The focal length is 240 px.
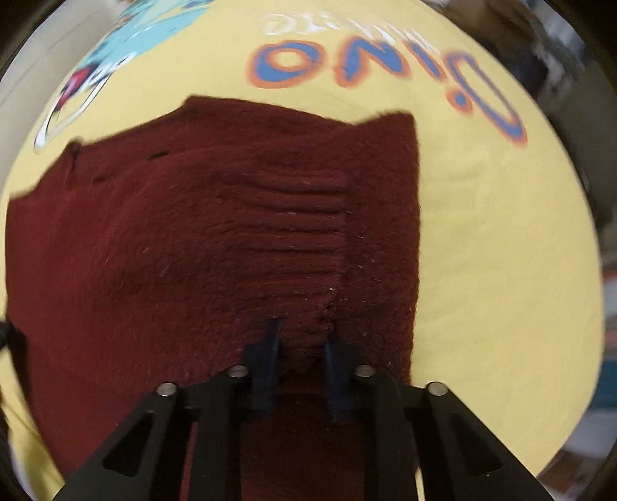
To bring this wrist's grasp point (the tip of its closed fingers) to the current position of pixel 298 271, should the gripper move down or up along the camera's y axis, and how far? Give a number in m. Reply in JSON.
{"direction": "up", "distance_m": 0.032}

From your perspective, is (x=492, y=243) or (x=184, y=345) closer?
(x=184, y=345)

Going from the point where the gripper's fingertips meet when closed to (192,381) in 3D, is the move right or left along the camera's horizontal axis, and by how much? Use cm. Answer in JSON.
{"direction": "left", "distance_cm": 6.0}

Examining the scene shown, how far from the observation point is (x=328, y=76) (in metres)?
0.161

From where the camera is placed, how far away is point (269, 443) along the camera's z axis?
4.15 inches

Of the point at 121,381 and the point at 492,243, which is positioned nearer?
the point at 121,381

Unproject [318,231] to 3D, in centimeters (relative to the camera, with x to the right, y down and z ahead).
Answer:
(0.7, -1.5, 11.6)

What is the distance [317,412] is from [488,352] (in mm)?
121

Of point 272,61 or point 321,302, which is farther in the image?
point 272,61

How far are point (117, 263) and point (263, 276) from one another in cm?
9.5

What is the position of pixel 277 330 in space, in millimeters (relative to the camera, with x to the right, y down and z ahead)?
(-12, 30, 103)

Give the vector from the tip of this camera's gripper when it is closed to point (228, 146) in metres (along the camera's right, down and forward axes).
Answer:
(-0.048, -0.108, 0.000)

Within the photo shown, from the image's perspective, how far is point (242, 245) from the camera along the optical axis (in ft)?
0.376

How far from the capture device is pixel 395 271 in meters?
0.113

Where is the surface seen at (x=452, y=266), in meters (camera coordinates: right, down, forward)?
(0.092, 0.002, 0.129)

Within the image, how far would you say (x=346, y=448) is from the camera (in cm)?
10.5

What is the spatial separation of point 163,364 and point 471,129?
0.292 m

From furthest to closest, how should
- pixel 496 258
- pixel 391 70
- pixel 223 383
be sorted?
pixel 391 70
pixel 496 258
pixel 223 383

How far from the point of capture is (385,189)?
11.7 centimetres

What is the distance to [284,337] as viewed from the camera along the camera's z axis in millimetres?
108

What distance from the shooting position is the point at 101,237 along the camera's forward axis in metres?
0.120

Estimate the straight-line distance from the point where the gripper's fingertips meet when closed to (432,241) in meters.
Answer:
0.092

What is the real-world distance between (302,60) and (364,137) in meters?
0.134

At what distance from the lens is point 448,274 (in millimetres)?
128

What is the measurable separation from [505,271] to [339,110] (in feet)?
0.562

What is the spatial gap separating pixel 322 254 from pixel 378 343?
5.2cm

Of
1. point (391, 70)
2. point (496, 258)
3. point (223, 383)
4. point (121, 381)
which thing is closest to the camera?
point (223, 383)
